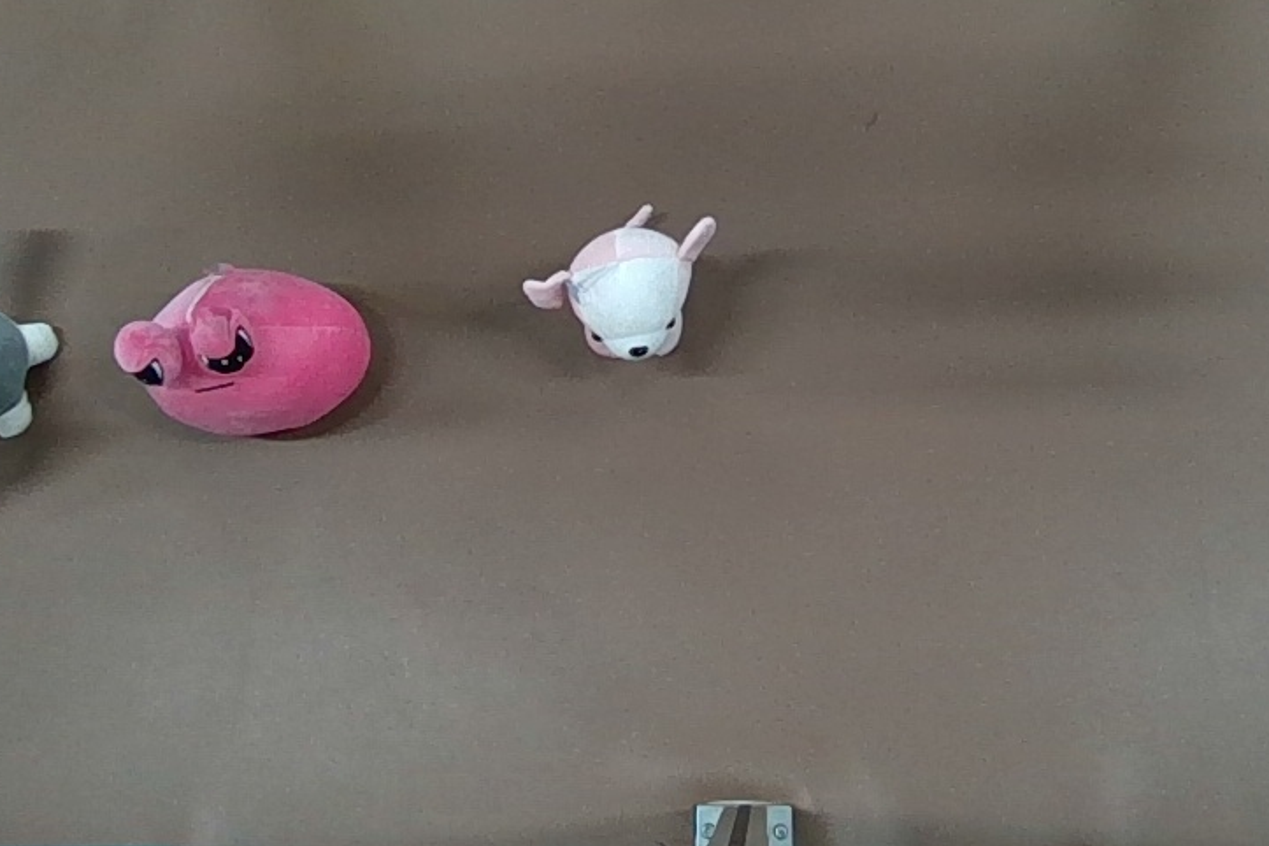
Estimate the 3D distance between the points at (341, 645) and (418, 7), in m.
0.66
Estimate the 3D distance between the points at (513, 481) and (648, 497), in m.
0.13
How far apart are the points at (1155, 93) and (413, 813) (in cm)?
97.9
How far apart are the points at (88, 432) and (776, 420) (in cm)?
65.0
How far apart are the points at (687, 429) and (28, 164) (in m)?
0.74
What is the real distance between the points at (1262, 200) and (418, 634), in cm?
90.7
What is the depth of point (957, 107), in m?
1.20
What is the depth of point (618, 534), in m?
1.05
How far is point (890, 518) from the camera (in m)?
1.05
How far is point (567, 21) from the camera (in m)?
1.24
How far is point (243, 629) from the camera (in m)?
1.02
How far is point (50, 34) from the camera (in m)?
1.25
